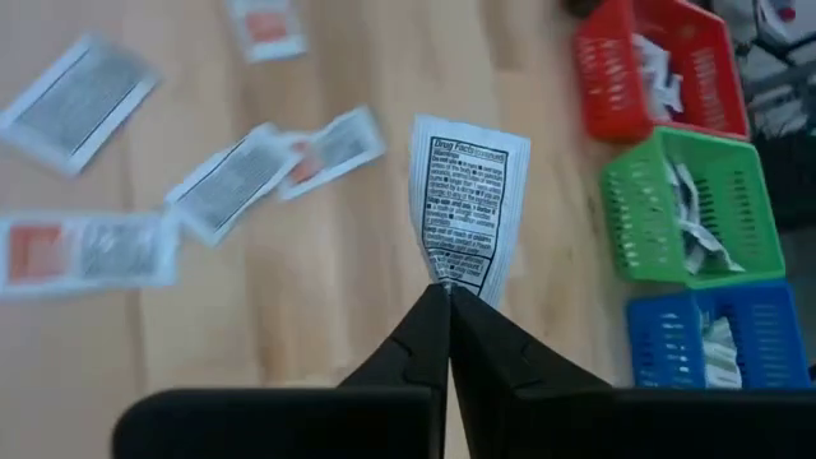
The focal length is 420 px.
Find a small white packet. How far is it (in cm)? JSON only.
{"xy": [69, 254], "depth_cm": 16.3}
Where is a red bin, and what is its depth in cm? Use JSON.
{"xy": [686, 31], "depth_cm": 36.4}
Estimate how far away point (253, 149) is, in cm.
20.3
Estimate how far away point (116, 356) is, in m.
0.165
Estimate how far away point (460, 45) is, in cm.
28.5
